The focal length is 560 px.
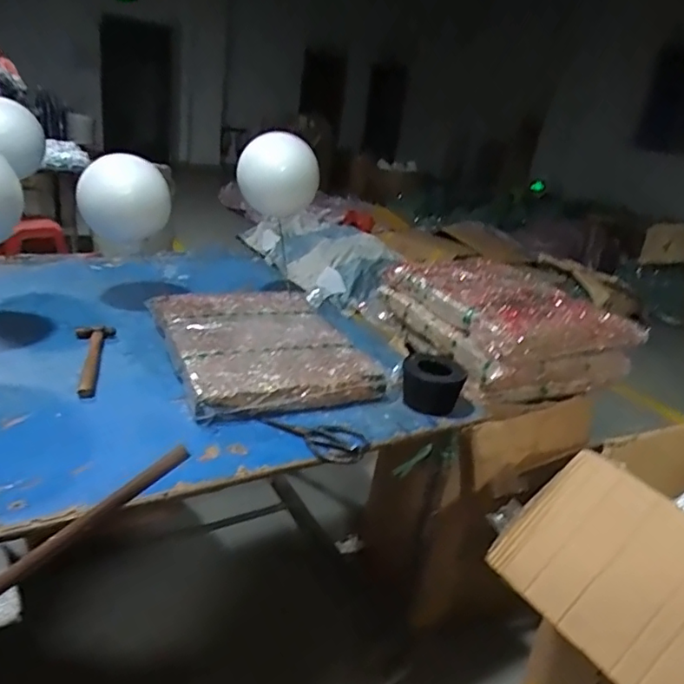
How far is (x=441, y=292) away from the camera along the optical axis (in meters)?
1.352

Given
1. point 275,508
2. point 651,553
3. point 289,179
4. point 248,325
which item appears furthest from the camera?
point 275,508

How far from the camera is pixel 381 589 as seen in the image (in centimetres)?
147.7

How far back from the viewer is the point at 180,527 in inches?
67.15

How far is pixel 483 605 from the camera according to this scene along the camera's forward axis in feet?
4.780

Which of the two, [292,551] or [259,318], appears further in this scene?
[292,551]

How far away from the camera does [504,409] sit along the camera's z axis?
1251mm

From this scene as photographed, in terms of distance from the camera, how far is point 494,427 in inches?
47.37

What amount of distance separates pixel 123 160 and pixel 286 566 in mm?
1137

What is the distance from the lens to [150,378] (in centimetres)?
106.2

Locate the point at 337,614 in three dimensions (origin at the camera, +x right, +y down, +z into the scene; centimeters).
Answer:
(-1.2, 69.6, 142.6)

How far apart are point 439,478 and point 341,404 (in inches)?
11.02

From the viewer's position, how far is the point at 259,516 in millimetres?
1679

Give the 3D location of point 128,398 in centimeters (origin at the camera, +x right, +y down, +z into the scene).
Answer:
(-37.8, 10.1, 99.0)

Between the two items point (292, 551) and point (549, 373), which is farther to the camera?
point (292, 551)

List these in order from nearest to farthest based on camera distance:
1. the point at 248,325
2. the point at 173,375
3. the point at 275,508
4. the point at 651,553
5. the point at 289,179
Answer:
the point at 651,553 → the point at 173,375 → the point at 248,325 → the point at 289,179 → the point at 275,508

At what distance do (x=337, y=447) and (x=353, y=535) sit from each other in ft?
2.896

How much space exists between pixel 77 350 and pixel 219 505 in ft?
2.590

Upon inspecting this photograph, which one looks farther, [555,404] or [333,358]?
[555,404]

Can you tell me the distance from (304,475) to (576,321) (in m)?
1.027

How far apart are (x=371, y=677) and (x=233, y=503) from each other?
71.0cm

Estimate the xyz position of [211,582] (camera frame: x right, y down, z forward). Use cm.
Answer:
(-34.6, 63.6, 148.1)

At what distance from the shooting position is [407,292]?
4.908 ft
